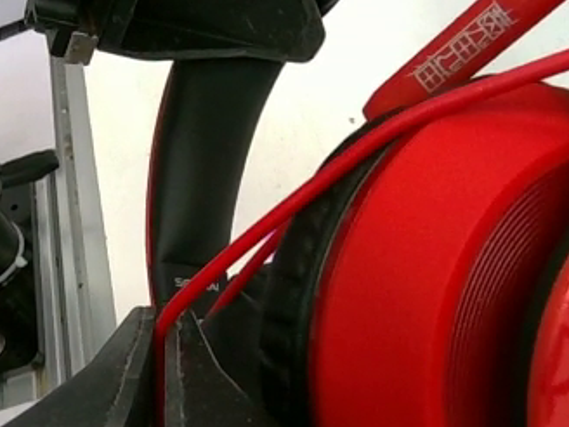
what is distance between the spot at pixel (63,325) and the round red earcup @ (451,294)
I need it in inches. ~16.6 in
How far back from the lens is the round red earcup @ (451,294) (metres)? Roughly 0.108 m.
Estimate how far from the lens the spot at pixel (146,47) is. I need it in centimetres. 18.7 cm.
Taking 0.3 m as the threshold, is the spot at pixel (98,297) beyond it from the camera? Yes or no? Yes.
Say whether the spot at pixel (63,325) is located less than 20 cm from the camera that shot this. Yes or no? No.
